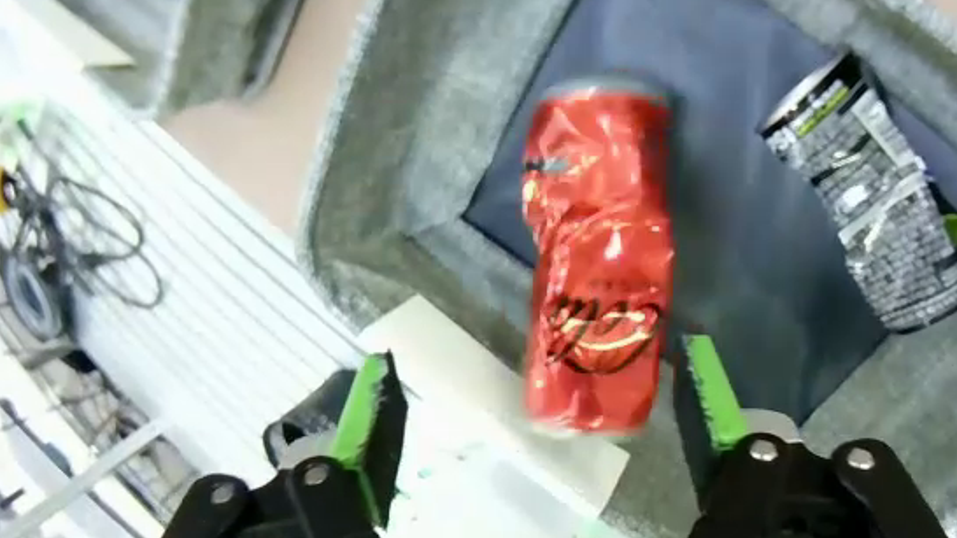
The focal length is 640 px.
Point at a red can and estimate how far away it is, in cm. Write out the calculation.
Location: (598, 260)
Edges: (597, 86), (600, 433)
Size in pixels = sqrt((600 - 597)**2 + (433 - 86)**2) = 347 px
True size ~ 12.6 cm
Distance from the camera = focal length * true size / size in pixels = 640 * 12.6 / 347 = 23.2 cm
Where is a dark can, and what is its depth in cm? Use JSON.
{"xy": [873, 216], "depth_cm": 21.2}
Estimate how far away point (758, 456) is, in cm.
10.0
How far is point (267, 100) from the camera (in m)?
0.35
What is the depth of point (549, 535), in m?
0.49
